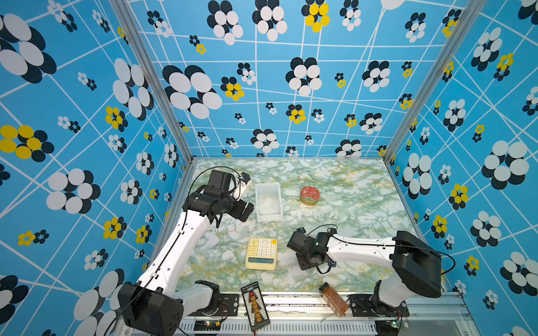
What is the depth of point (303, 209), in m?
1.008
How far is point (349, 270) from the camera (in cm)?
83.0
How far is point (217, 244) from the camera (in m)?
0.903
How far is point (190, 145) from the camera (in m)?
1.197
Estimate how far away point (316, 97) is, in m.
0.978
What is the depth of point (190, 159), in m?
1.247
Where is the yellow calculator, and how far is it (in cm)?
(262, 252), 85.3 cm
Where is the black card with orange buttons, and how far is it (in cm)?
(252, 297), 75.0 cm
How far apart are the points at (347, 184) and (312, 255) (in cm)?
58.7
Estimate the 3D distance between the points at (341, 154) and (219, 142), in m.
0.728
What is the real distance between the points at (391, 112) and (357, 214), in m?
0.540
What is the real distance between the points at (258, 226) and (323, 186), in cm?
40.1
